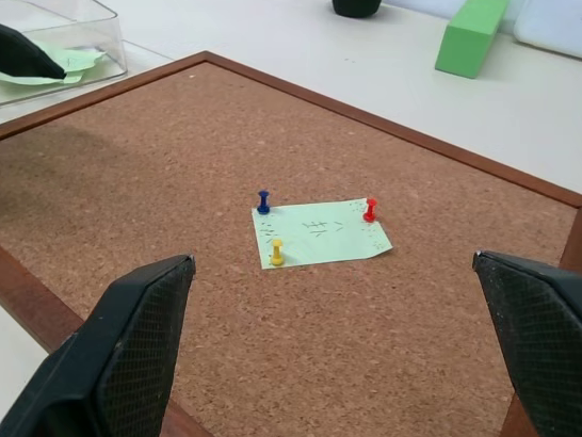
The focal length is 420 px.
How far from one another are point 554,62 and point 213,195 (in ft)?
1.465

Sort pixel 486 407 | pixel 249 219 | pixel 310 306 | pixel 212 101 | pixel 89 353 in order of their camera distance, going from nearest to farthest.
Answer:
1. pixel 89 353
2. pixel 486 407
3. pixel 310 306
4. pixel 249 219
5. pixel 212 101

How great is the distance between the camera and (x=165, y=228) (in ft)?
0.798

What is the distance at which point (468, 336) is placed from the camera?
0.659 feet

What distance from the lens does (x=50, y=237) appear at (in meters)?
0.233

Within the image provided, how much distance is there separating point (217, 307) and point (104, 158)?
0.507 feet

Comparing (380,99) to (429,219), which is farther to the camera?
(380,99)

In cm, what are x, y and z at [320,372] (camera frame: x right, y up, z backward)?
(1.3, -6.8, -18.2)

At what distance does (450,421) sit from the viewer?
16.9cm

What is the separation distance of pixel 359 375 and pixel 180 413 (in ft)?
0.252

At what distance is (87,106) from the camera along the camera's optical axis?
0.346 meters

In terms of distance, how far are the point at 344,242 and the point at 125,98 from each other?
237 millimetres

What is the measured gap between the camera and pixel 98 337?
64mm

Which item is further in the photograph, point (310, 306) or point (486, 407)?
point (310, 306)

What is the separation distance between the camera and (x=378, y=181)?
0.960 ft

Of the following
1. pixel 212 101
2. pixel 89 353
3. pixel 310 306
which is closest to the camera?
pixel 89 353

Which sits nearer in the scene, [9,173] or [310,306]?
[310,306]

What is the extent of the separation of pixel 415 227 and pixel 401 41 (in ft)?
1.095

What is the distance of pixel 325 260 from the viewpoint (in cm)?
23.3

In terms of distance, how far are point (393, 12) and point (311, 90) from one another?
0.279 m

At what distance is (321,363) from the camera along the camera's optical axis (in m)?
0.185

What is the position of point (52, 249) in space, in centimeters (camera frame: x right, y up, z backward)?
(-12.9, -1.7, -22.6)

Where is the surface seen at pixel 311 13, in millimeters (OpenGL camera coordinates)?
(28, 274, -564)
